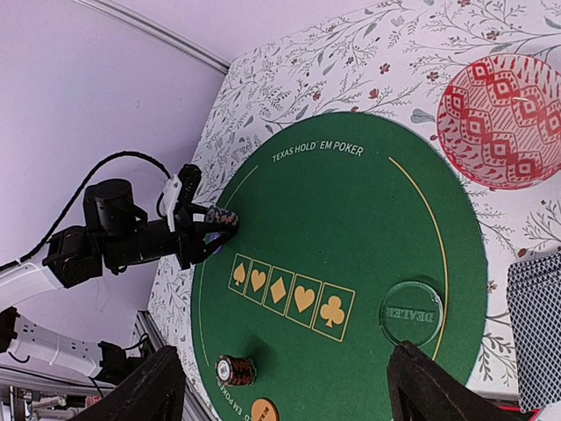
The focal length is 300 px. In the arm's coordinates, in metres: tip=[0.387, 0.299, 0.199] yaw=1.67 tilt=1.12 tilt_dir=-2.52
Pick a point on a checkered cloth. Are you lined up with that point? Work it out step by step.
Checkered cloth: at (535, 280)
Where the gripper would land if lowered straight down: (445, 335)
Gap right in the picture ≈ 0.083 m
Gap up in the picture ≈ 0.026 m
Picture right, in the arm's axes = (cos(yaw), sin(yaw)) = (cos(1.67), sin(1.67)) = (-0.099, 0.995)
Picture up, in the arm's axes = (-sin(yaw), cos(yaw)) = (-0.995, -0.099)
Move = gap right × picture right + gap up × picture up = 0.083 × (-0.099, 0.995) + 0.026 × (-0.995, -0.099) = (-0.034, 0.080) m
Target = tip + move = (0.387, 0.299) + (-0.034, 0.080) = (0.353, 0.379) m
Length of the move = √((-0.034)² + 0.080²) = 0.087 m
Lined up (within 0.02 m)? 0.087 ≥ 0.02, so no
